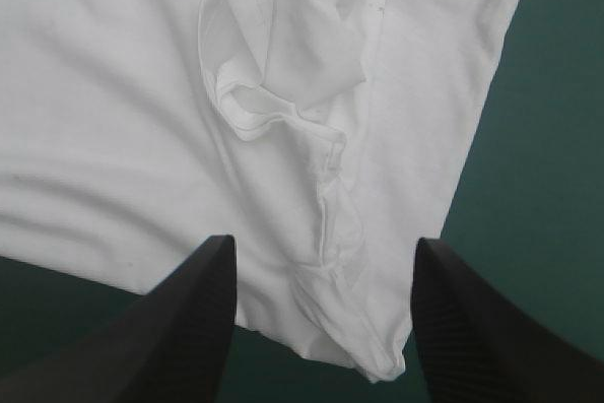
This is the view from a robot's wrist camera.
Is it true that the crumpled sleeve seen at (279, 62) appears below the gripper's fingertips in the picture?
no

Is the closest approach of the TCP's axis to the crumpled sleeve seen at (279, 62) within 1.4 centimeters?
no

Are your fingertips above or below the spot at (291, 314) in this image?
above

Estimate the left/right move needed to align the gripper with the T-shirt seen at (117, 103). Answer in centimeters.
left 12.1 centimeters

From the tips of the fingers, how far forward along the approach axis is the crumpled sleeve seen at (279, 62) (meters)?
0.186 meters

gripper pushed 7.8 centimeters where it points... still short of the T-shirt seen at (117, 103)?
yes

